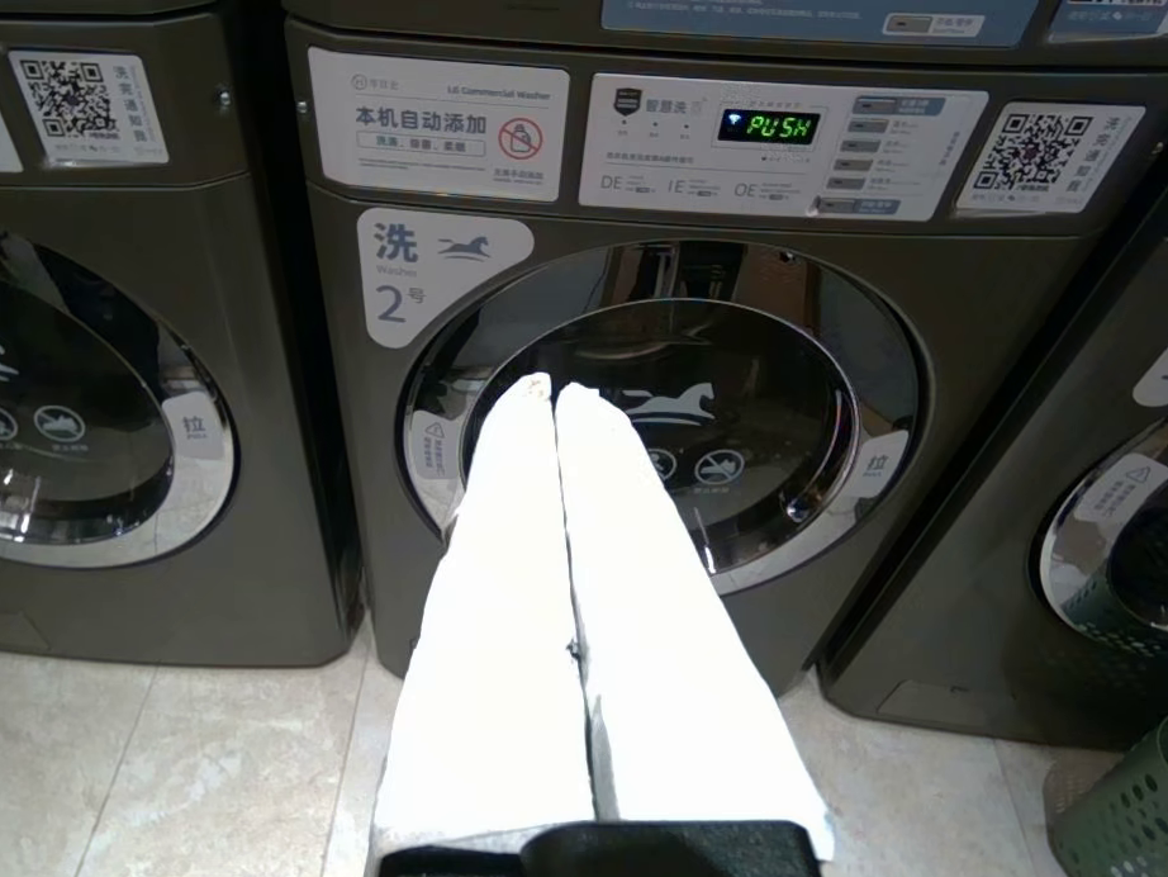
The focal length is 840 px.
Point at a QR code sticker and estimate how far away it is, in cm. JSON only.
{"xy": [67, 90], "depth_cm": 62.7}
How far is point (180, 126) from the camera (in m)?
0.65
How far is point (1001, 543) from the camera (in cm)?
94.1
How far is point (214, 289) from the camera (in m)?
0.77
